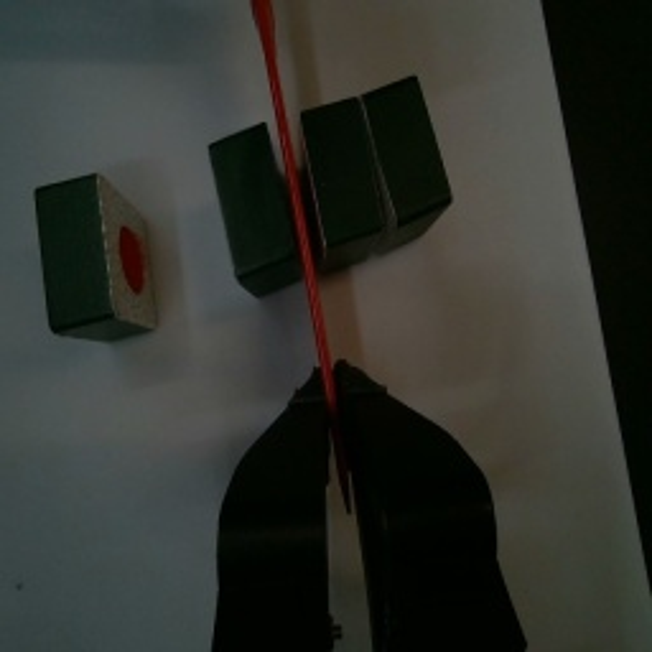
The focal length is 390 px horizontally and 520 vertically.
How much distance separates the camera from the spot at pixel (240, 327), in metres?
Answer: Approximately 0.158 metres.
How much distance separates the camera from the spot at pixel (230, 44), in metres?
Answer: Approximately 0.169 metres.
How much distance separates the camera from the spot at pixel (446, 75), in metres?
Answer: Approximately 0.170 metres.
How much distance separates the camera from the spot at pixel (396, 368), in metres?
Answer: Approximately 0.157 metres.
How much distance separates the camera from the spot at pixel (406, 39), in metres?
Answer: Approximately 0.171 metres.
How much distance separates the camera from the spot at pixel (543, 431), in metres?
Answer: Approximately 0.156 metres.
